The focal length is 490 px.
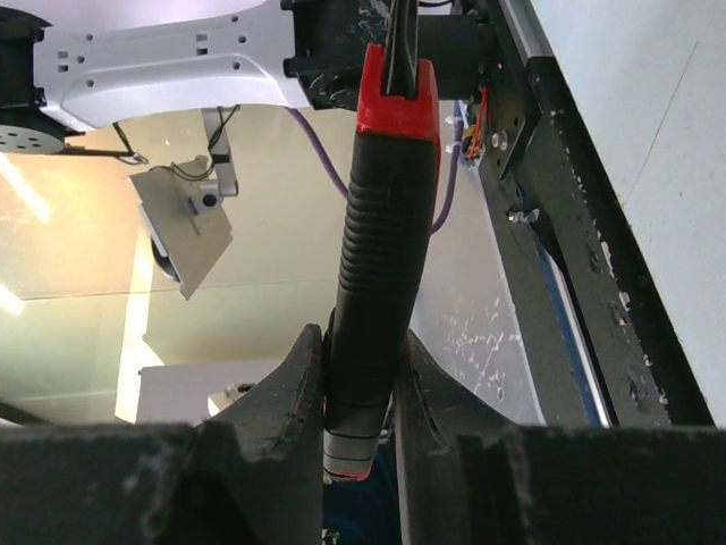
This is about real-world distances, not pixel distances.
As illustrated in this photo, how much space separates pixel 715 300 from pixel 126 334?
6.652 feet

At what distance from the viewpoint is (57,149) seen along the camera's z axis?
0.39 metres

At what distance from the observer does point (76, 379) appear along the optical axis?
7.138 ft

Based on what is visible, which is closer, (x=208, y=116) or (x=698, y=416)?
(x=698, y=416)

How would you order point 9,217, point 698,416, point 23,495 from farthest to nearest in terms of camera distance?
point 9,217 → point 698,416 → point 23,495

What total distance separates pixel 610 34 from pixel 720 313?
0.14 meters

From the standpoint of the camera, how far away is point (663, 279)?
0.21 metres

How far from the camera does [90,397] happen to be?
2329 millimetres

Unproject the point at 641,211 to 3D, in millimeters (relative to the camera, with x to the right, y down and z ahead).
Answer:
(127, -28, 222)

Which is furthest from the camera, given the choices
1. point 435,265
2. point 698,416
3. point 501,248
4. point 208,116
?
point 208,116

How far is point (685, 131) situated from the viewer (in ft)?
0.63

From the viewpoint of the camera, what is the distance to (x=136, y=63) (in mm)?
353

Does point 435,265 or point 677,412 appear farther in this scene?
point 435,265

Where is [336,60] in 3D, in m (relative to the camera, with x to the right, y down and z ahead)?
(-0.018, -0.144, 0.331)

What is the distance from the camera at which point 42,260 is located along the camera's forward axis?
1.51 meters

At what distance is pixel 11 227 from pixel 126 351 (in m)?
0.76

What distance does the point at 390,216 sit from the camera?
0.10 meters

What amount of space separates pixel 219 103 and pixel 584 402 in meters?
0.33

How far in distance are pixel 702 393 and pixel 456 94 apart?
0.27 metres

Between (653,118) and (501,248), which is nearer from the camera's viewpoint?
(653,118)

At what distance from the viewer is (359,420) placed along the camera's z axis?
0.12m

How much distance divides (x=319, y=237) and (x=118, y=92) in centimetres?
122.4

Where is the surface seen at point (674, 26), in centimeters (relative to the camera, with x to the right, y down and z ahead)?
(12.6, -9.9, 19.5)
